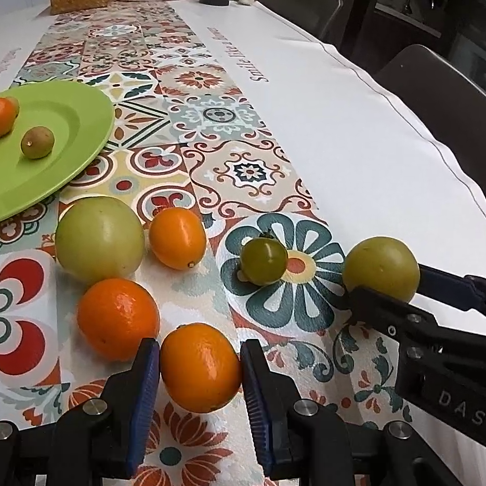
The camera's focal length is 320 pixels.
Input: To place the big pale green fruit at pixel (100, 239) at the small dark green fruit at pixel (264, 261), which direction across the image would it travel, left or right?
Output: Right.
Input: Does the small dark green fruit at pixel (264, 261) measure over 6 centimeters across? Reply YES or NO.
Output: NO.
